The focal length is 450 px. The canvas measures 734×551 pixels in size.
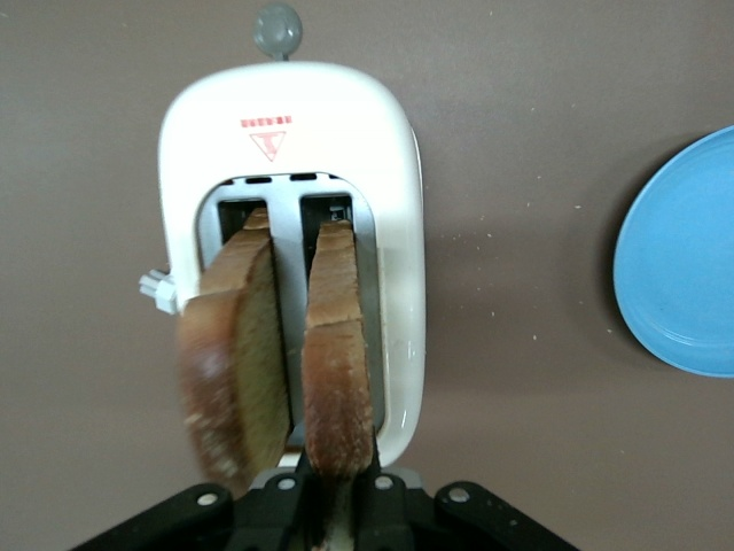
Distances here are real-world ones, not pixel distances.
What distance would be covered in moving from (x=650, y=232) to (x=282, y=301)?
0.29m

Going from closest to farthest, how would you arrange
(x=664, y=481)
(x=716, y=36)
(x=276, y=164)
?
(x=276, y=164) → (x=716, y=36) → (x=664, y=481)

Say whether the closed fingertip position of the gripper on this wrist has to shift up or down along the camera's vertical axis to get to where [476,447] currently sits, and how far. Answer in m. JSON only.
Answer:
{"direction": "down", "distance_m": 0.095}

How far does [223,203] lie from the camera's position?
219mm

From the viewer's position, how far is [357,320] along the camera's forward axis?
13.9 cm

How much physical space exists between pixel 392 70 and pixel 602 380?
31.7 cm

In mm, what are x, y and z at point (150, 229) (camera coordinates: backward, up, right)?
(-388, 45, -193)

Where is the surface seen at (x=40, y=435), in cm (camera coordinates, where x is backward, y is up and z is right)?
(-45.6, -16.1, -34.2)

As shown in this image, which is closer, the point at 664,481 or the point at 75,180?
the point at 75,180

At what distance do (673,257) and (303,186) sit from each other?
0.31 metres

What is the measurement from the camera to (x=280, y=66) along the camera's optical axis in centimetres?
20.1

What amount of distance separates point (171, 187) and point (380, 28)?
21.5cm

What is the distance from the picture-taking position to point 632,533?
429 mm

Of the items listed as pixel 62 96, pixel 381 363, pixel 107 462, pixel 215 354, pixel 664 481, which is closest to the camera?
pixel 215 354

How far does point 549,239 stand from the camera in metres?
0.36

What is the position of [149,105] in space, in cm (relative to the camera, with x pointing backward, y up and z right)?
(-36.0, 14.3, -18.1)

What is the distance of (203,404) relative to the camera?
15.6 cm

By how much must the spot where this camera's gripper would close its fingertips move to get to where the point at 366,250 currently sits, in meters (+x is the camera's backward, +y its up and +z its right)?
(-0.050, 0.076, 0.008)

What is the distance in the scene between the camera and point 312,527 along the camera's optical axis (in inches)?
4.87

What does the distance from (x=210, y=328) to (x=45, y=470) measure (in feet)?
1.51

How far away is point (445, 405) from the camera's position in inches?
16.14

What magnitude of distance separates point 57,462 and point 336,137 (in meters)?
0.48

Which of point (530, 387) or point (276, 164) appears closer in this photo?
point (276, 164)

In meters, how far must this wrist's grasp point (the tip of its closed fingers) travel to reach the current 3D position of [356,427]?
0.05

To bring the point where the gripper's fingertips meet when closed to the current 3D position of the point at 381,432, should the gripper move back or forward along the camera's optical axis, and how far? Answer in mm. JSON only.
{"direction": "forward", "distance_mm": 73}

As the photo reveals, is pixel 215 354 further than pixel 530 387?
No

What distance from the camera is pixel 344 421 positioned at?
12.0cm
